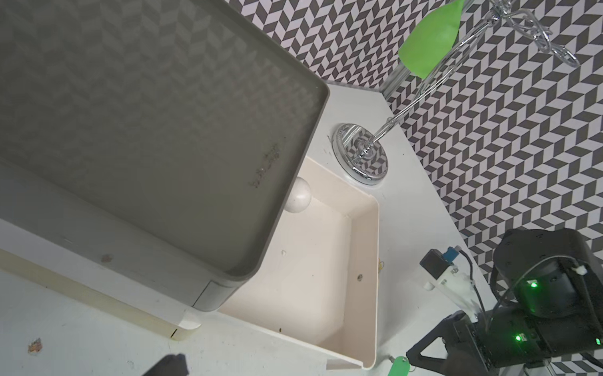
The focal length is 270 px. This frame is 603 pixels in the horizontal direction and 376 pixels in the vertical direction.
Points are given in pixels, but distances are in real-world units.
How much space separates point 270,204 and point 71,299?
24.0cm

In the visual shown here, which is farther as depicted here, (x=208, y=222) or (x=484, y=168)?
(x=484, y=168)

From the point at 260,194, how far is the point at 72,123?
0.099 meters

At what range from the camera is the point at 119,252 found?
0.447 ft

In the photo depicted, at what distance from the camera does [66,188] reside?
114 millimetres

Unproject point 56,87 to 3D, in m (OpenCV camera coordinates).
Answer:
(-0.120, -0.046, 0.131)

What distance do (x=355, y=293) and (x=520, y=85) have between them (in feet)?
2.198

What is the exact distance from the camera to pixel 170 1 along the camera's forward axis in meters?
0.199

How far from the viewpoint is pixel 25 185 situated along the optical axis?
0.113 meters

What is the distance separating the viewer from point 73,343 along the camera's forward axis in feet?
0.779

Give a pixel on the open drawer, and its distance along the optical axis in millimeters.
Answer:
(363, 282), 389 millimeters

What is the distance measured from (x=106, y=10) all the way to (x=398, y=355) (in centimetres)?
51.6

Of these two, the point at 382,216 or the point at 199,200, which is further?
the point at 382,216

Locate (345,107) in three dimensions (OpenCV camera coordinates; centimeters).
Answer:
(11.2, -18.9, 69.2)

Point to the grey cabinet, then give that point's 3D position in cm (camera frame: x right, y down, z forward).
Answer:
[104,96], at (-10.4, -4.5, 14.2)

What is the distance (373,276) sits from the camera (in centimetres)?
37.8

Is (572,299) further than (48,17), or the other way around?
(572,299)

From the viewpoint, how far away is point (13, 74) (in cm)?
12.4

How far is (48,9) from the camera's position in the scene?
14.7 centimetres
